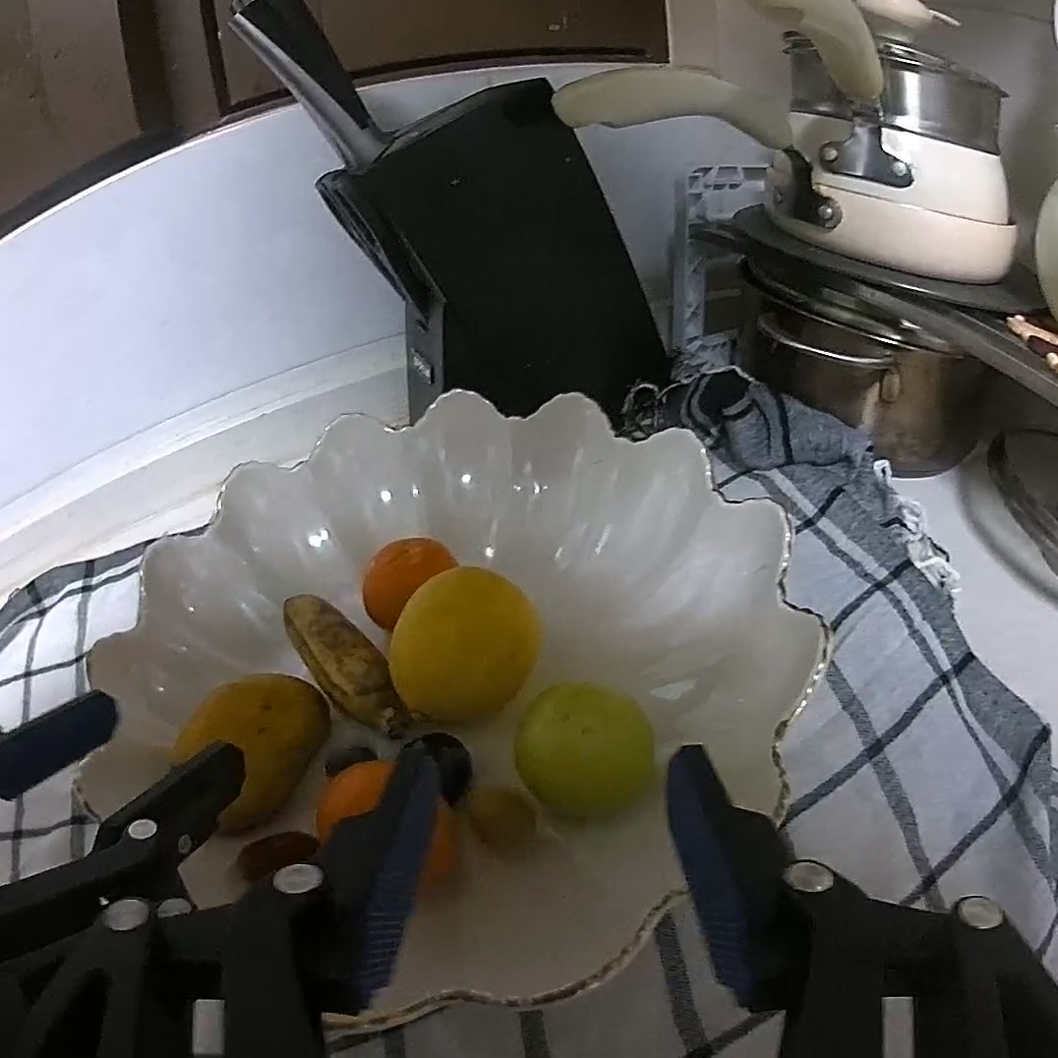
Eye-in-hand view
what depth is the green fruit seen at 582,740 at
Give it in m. 0.190m
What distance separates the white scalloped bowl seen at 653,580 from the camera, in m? 0.268m
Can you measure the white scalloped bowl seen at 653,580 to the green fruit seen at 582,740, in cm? 10.1cm
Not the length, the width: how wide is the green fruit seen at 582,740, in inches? 1.8in
